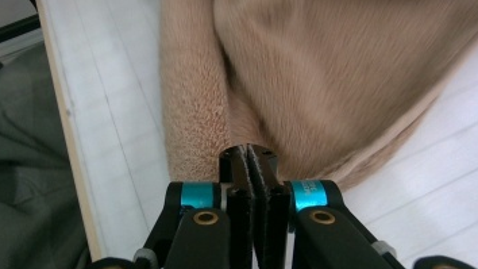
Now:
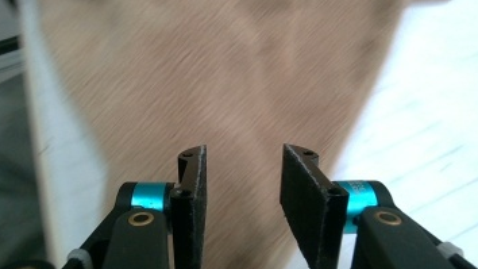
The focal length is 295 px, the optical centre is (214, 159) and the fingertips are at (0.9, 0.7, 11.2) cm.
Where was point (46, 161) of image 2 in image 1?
[73, 123]
